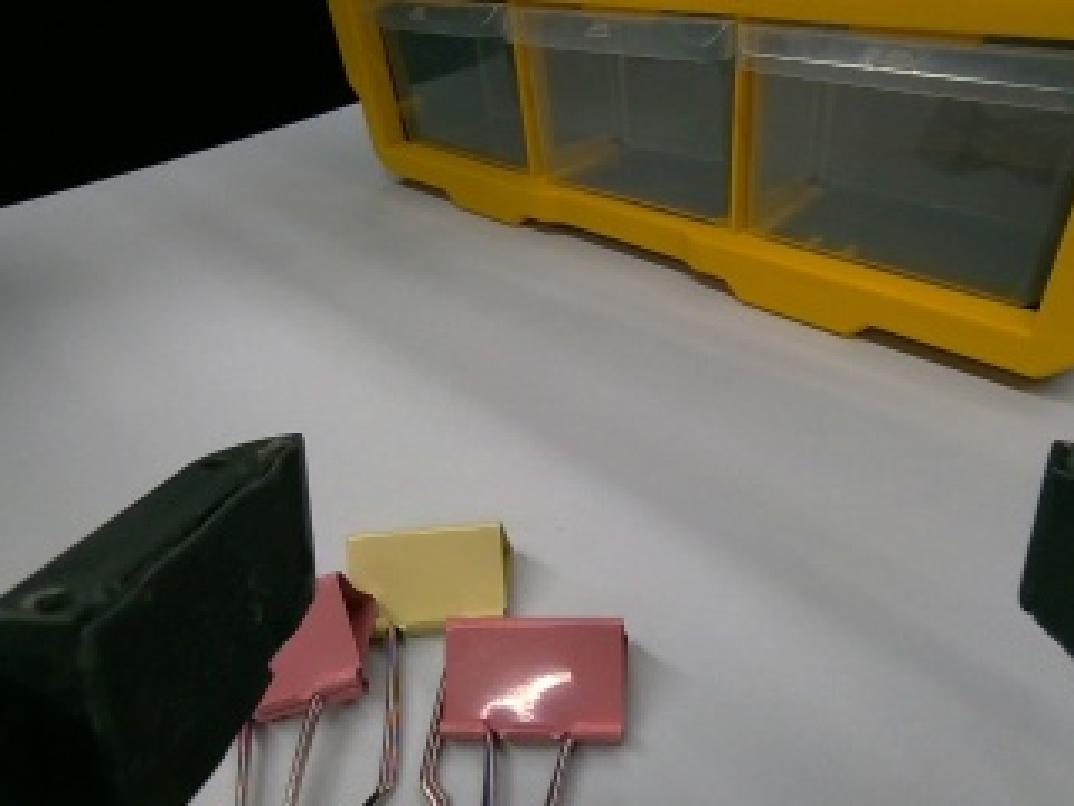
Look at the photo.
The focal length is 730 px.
grip width for the yellow binder clip at <431, 572> - 1.1 inches
max dimension of the yellow binder clip at <431, 572> - 1.6 inches
the yellow binder clip at <431, 572> camera distance - 7.5 inches
